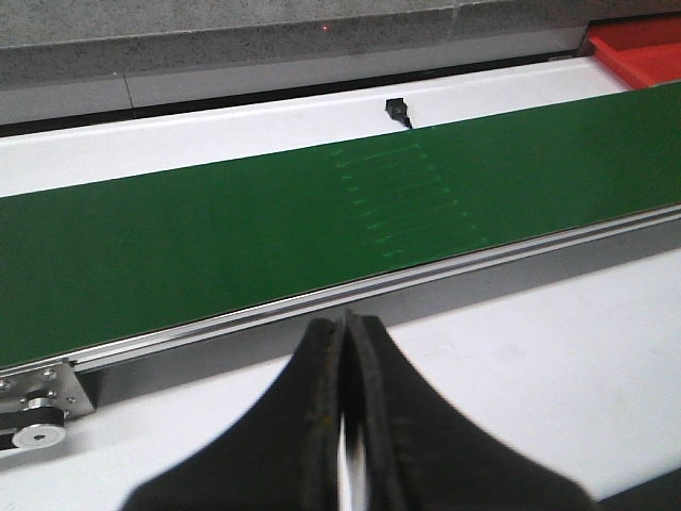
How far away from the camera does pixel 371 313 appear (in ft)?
1.392

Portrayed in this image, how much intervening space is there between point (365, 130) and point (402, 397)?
20.75 inches

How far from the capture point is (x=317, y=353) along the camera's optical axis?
100mm

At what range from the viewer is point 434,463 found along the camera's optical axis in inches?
2.54

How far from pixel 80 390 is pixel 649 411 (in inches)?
15.26

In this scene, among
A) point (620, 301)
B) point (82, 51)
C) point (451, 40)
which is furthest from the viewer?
point (451, 40)

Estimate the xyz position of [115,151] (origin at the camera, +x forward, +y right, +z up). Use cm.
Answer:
(53.8, -23.1, 8.2)

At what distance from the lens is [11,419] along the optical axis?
30.4 centimetres

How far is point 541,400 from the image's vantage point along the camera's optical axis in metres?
0.378

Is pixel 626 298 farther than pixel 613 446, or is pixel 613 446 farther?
pixel 626 298

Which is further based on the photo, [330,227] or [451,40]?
[451,40]

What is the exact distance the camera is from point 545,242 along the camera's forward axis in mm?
400

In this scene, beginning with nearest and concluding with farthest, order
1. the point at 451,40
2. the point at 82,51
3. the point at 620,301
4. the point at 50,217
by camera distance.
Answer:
the point at 50,217, the point at 620,301, the point at 82,51, the point at 451,40

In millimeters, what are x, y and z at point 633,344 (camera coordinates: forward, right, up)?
(411, 228, -88)

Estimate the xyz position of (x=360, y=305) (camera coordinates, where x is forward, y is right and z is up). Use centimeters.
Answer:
(42.7, 1.5, -6.0)

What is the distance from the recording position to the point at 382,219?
0.398m

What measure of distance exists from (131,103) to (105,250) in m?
0.264

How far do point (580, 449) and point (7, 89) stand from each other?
1.925 feet

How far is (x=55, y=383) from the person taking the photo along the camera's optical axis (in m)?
0.319

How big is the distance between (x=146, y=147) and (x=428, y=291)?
1.071 ft

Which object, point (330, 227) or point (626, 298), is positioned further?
point (626, 298)

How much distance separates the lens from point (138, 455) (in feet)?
1.114

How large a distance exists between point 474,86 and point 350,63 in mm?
164
